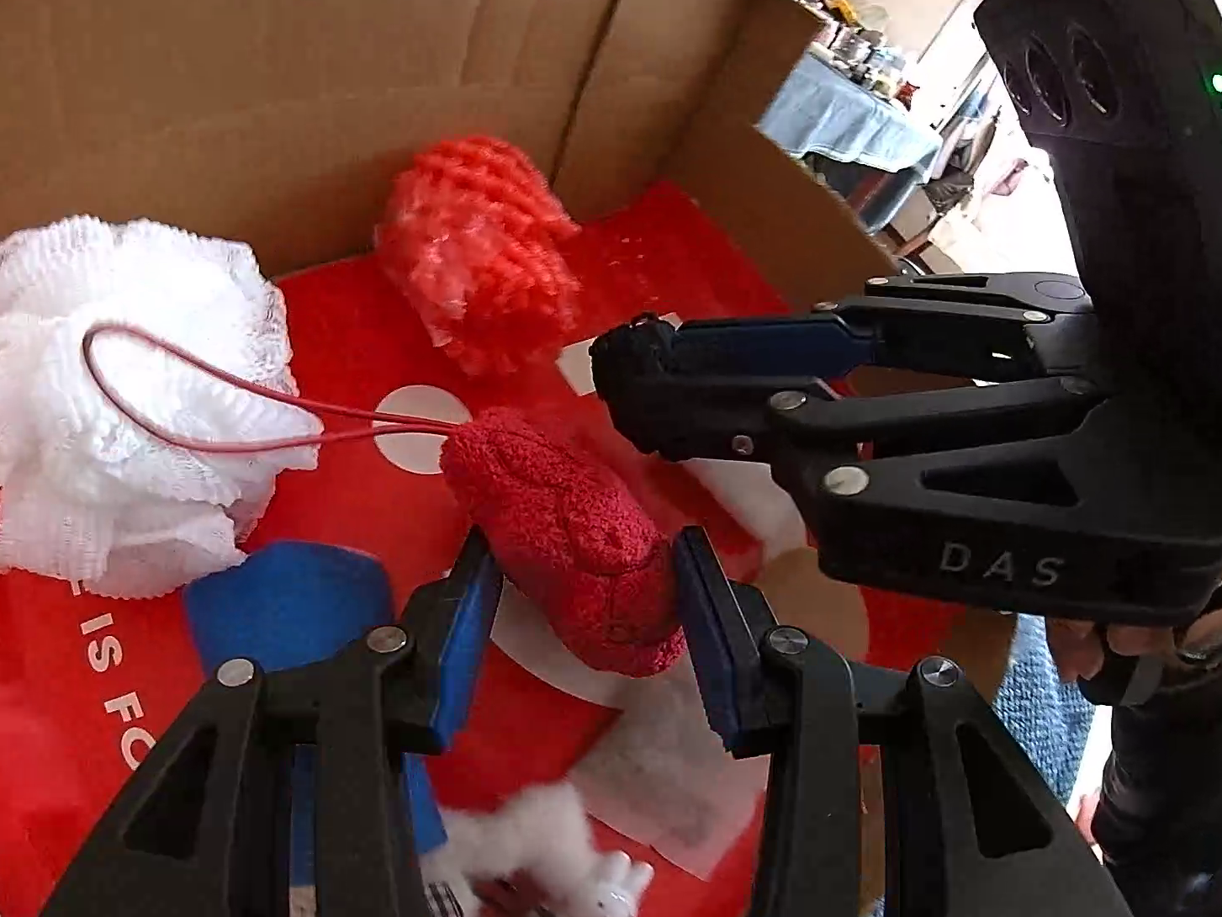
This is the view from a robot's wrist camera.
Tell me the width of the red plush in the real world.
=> 32 mm
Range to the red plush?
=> 103 mm
